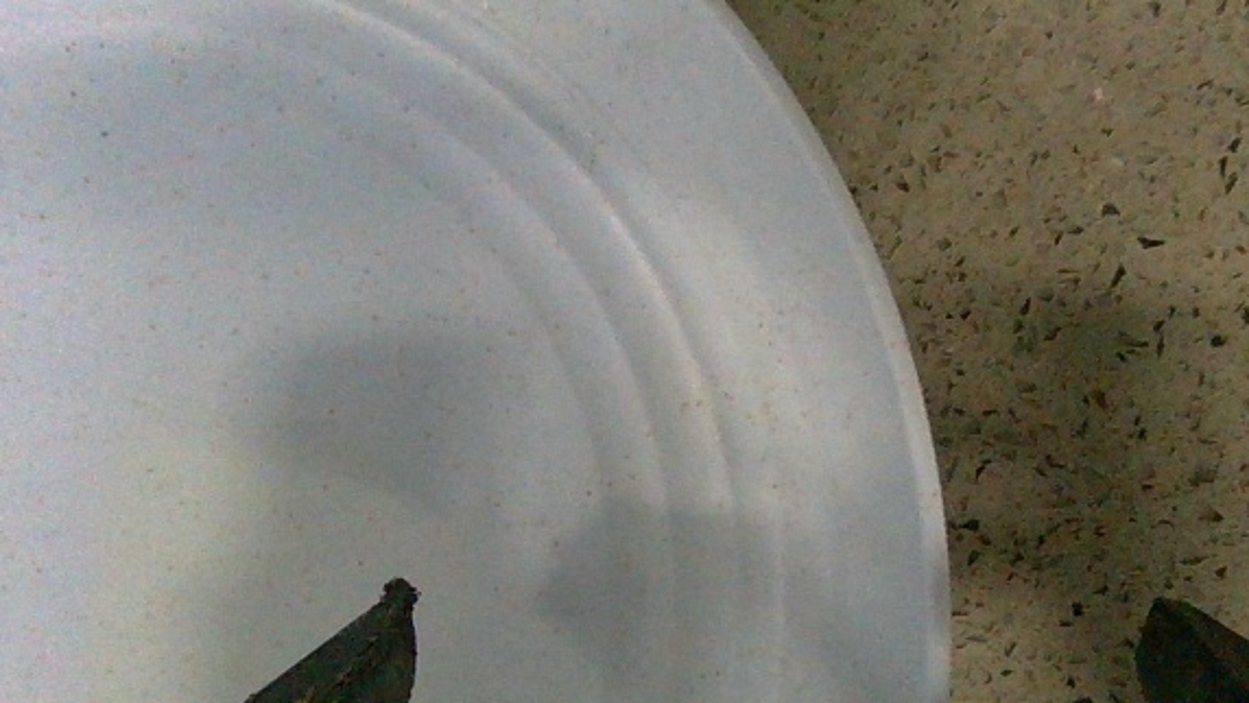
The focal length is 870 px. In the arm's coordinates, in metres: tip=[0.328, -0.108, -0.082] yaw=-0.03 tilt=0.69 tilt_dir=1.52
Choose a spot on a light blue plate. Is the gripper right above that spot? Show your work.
Light blue plate: pixel (394, 374)
Going straight down, the gripper lands at: (762, 621)
Gap right in the image ≈ -0.050 m
Gap up in the image ≈ 0.032 m
Image right, in the arm's axes = (cos(yaw), sin(yaw)) = (cos(-0.03), sin(-0.03)) = (1.000, -0.030)
Image up, in the arm's axes = (-sin(yaw), cos(yaw)) = (0.030, 1.000)
Move = gap right × image right + gap up × image up = -0.050 × (1.000, -0.030) + 0.032 × (0.030, 1.000) = (-0.049, 0.034) m
Goal = tip + move = (0.328, -0.108) + (-0.049, 0.034) = (0.279, -0.074) m
Distance to move = √((-0.049)² + 0.034²) = 0.060 m
Lined up (within 0.02 m)? 0.060 ≥ 0.02, so no
